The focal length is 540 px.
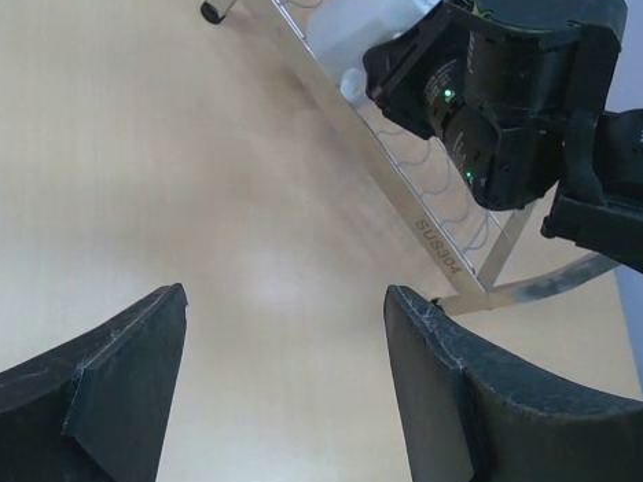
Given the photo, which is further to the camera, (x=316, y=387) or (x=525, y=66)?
(x=316, y=387)

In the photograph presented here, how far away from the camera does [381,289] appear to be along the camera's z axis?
0.549m

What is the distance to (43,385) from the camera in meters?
0.079

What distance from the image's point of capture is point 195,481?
0.392 m

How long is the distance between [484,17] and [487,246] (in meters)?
0.428

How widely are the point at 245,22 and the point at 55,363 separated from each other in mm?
496

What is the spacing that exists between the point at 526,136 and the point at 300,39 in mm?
239

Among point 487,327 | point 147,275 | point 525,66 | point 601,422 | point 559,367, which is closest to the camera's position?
point 601,422

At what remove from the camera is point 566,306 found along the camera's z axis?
751 millimetres

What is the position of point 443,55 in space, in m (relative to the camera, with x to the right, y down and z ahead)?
(0.082, -0.125, 0.362)

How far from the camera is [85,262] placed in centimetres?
37.9

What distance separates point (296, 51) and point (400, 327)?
392 mm

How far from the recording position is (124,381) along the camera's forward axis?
98 mm

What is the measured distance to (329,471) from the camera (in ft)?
1.519

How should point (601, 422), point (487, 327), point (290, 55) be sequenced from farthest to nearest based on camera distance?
point (487, 327) → point (290, 55) → point (601, 422)

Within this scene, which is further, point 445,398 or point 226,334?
point 226,334

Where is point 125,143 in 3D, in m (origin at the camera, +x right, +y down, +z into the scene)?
(-0.155, -0.077, 0.418)

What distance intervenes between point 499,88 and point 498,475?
0.246 meters

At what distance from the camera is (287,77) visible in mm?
541

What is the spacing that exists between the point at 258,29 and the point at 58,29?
196 millimetres

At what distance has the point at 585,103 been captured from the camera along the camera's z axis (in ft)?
0.912

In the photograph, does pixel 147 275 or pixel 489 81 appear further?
pixel 147 275

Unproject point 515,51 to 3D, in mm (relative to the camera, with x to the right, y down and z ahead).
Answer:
(93, -91, 259)
